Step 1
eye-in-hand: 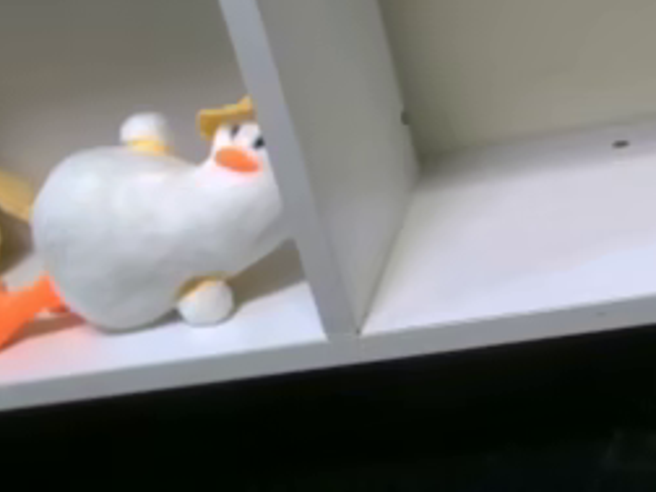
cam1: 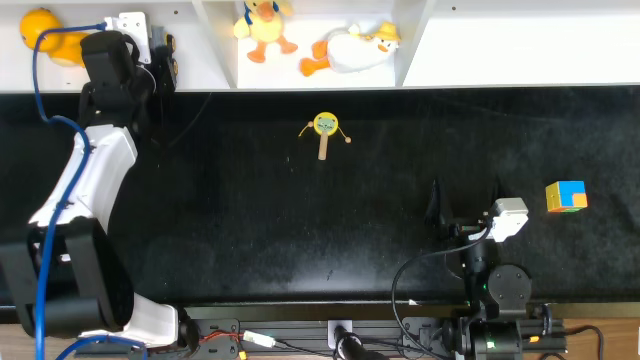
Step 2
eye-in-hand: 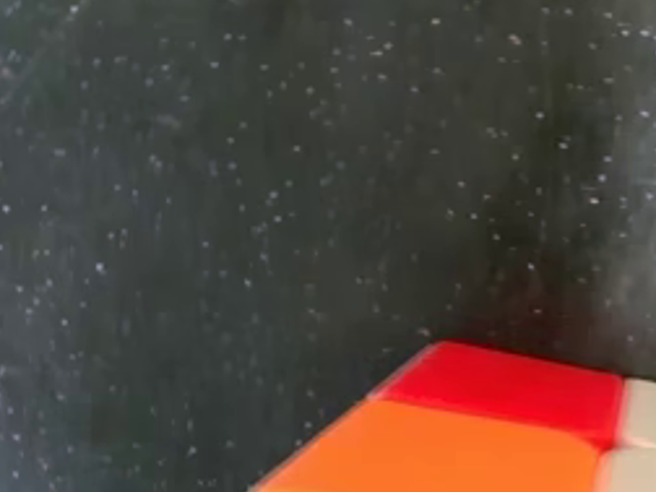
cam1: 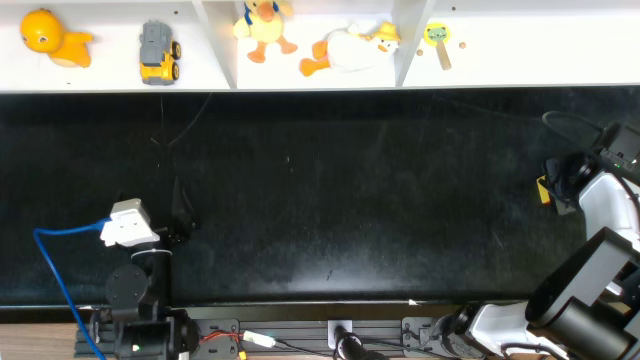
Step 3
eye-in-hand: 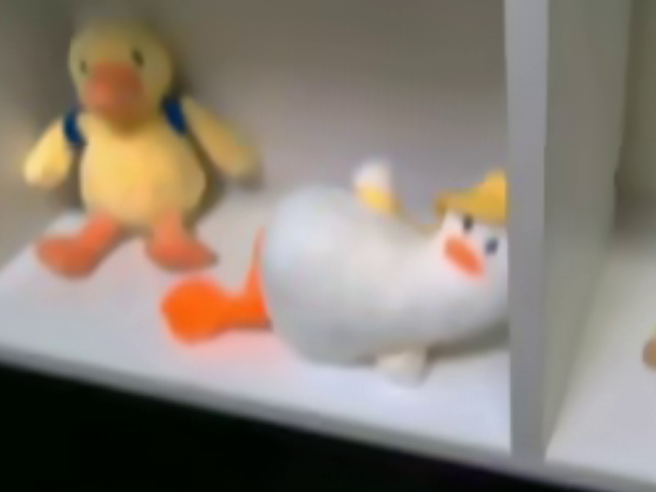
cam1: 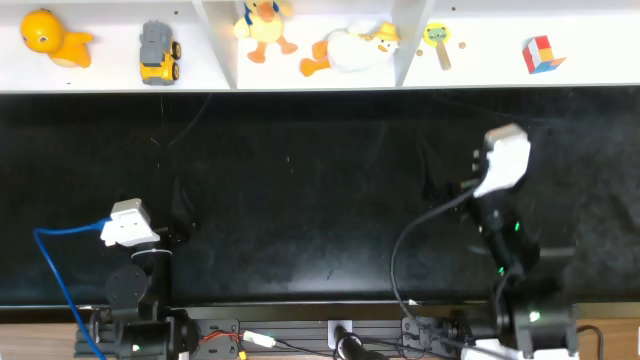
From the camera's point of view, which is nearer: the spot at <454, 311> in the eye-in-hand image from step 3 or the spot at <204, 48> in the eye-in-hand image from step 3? spot at <454, 311> in the eye-in-hand image from step 3
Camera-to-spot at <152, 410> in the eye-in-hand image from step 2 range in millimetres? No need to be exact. 129
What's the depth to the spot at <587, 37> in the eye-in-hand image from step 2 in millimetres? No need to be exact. 99
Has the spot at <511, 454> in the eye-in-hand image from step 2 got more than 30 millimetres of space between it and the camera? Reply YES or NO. YES.
